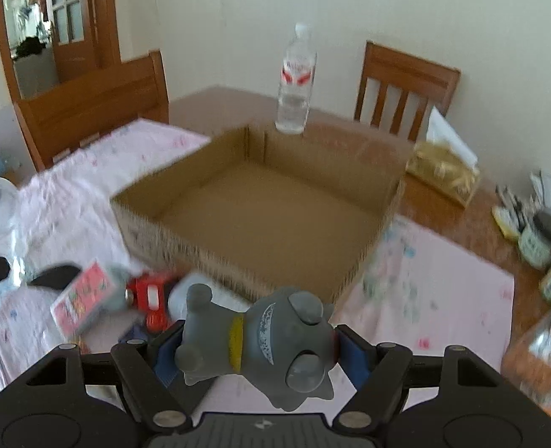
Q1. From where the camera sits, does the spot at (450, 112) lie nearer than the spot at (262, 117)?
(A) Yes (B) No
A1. B

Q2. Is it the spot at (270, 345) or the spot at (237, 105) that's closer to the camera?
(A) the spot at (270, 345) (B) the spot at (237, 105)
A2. A

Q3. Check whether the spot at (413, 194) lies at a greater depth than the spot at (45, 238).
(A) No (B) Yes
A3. B

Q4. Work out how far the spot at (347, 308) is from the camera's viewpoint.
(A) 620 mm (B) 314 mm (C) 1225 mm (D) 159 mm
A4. B

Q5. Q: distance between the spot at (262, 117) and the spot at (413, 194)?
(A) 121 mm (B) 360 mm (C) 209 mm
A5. B

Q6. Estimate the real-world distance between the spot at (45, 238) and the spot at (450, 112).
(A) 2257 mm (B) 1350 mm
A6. B

